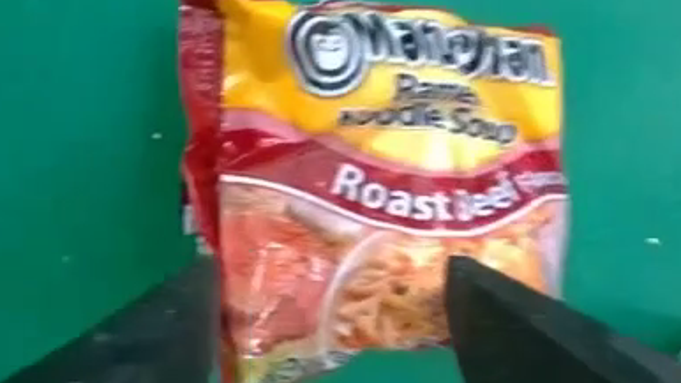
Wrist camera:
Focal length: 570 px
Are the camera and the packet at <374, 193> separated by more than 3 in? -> Yes
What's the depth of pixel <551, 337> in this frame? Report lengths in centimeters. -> 7.5 cm
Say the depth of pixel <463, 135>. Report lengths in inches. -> 6.1 in
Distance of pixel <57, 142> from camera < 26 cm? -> Yes
